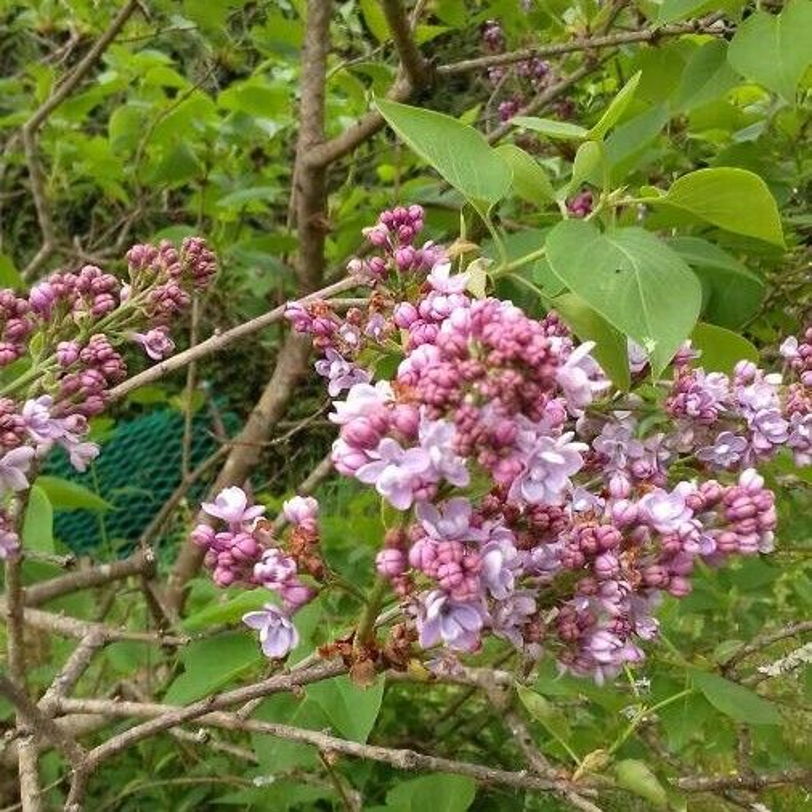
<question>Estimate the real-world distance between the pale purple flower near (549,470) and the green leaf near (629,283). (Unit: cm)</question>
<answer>The distance is about 12.7 cm.</answer>
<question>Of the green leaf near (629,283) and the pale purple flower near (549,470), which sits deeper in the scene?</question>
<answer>The green leaf is deeper.</answer>
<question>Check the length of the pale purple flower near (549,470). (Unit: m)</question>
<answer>I'd say 0.027 m.</answer>
